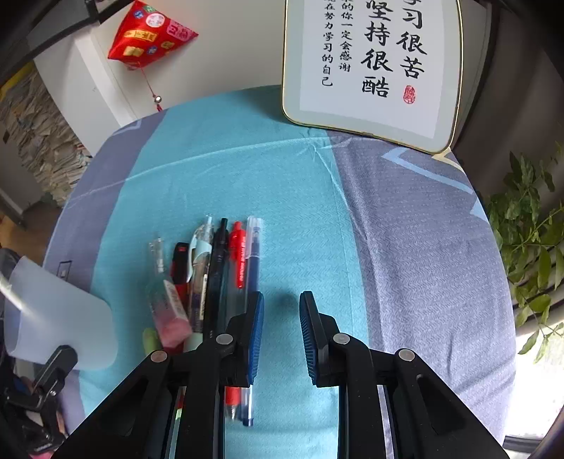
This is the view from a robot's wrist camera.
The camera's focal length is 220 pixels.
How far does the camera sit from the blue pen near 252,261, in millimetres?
144

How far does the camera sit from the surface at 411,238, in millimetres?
144

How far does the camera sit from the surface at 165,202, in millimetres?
191

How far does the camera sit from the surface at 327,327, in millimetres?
89

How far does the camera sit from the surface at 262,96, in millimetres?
269

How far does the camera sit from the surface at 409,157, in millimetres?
181

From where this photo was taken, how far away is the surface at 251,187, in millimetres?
184

